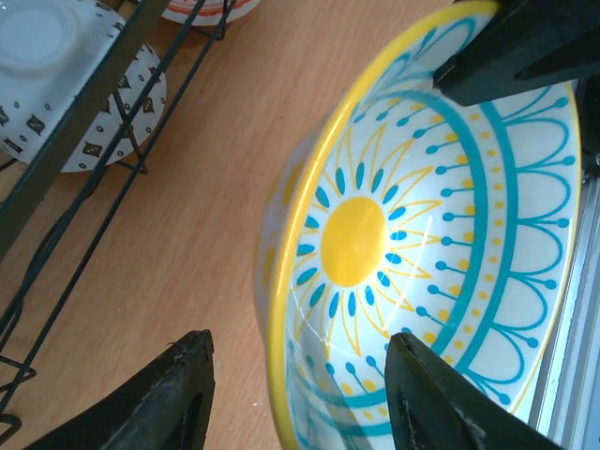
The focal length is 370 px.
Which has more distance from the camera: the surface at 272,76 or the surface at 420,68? the surface at 272,76
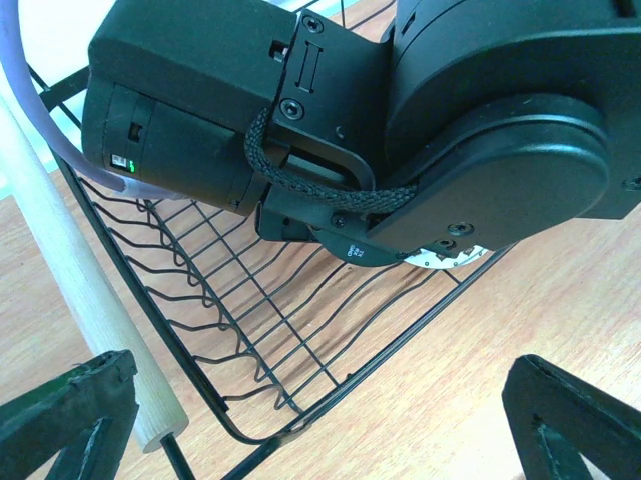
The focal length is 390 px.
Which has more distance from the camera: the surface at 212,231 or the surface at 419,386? the surface at 212,231
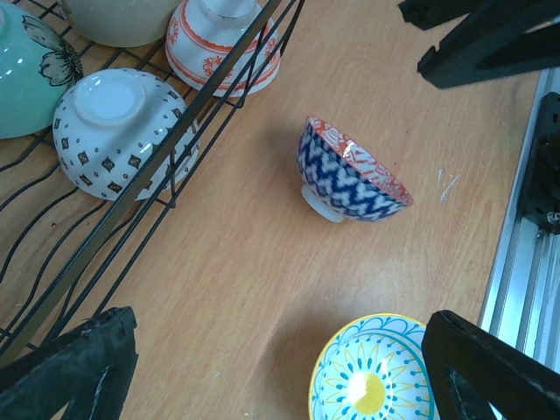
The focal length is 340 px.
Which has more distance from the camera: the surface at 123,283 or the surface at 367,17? the surface at 367,17
